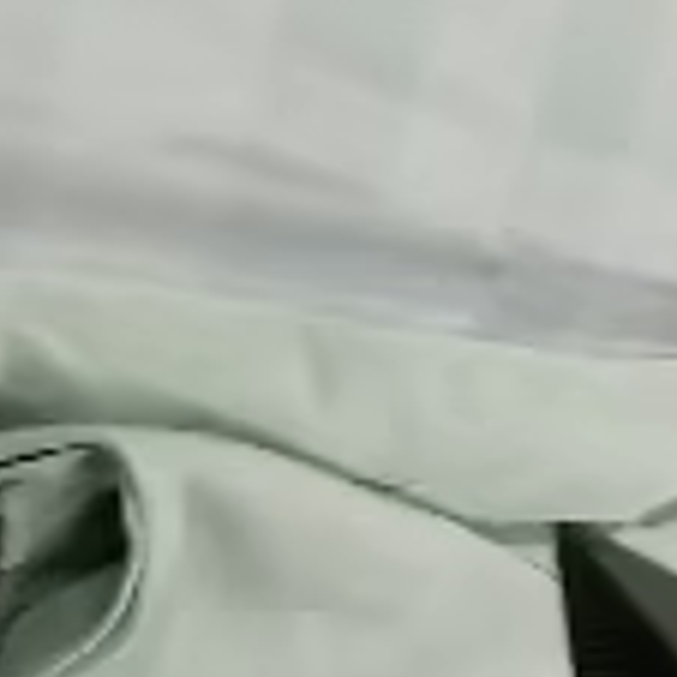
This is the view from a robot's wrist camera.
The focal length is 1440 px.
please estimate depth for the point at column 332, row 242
roughly 0.248 meters
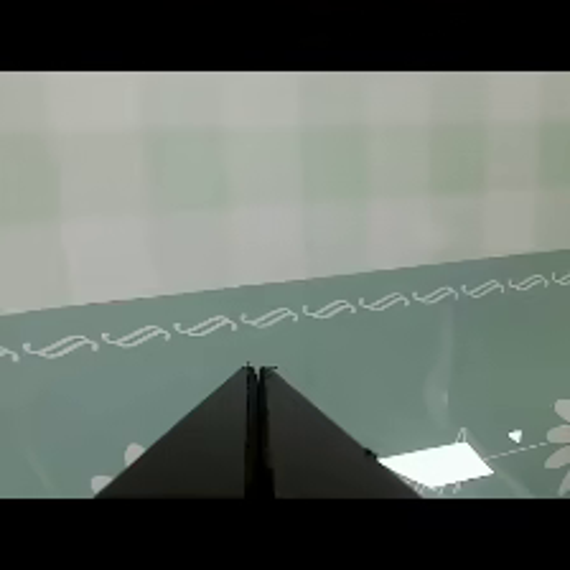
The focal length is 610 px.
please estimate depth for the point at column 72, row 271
roughly 0.275 meters
